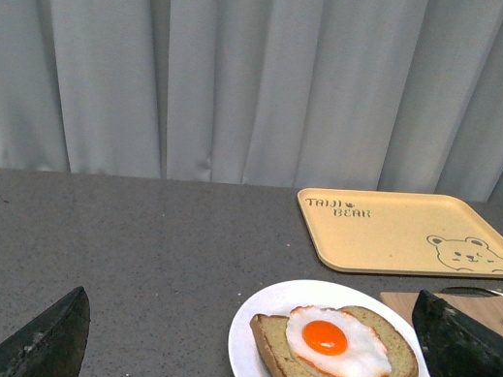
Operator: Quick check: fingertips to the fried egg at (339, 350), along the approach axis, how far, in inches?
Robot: 6.4 inches
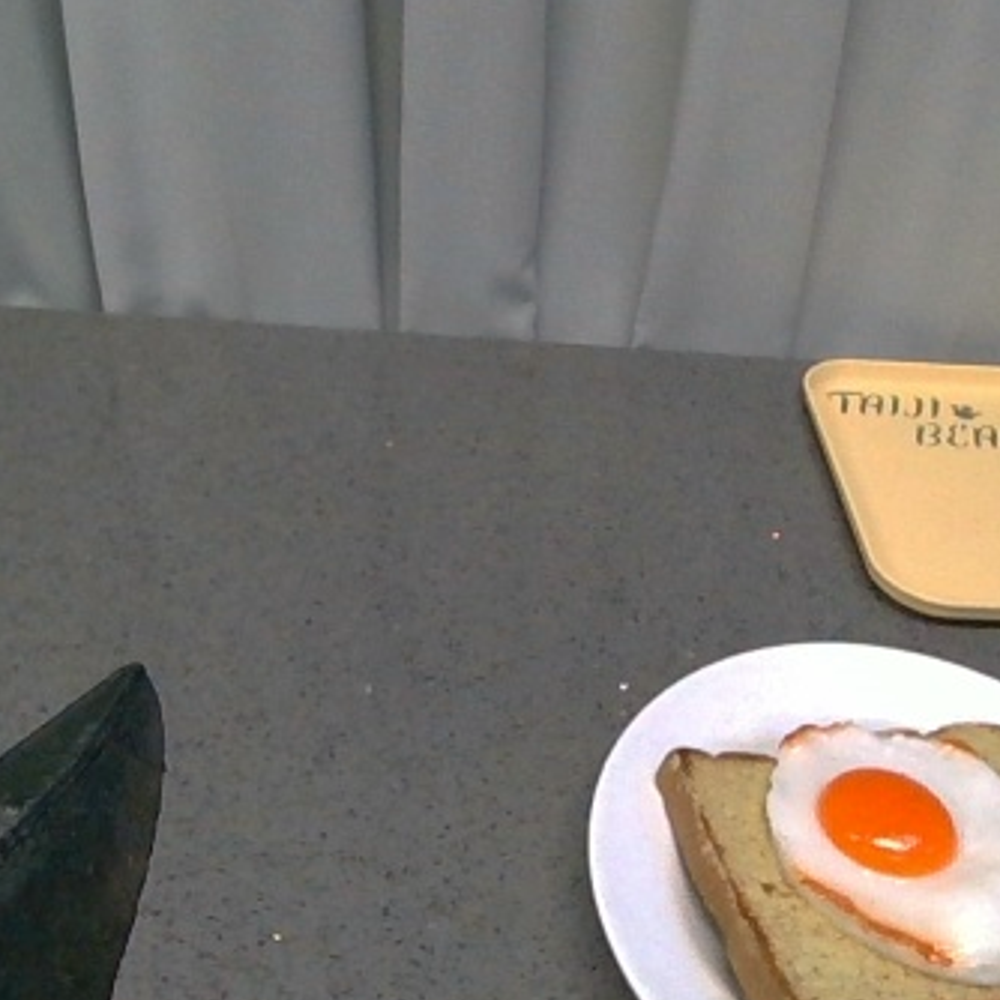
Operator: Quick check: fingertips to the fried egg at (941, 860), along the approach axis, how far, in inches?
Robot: 6.4 inches
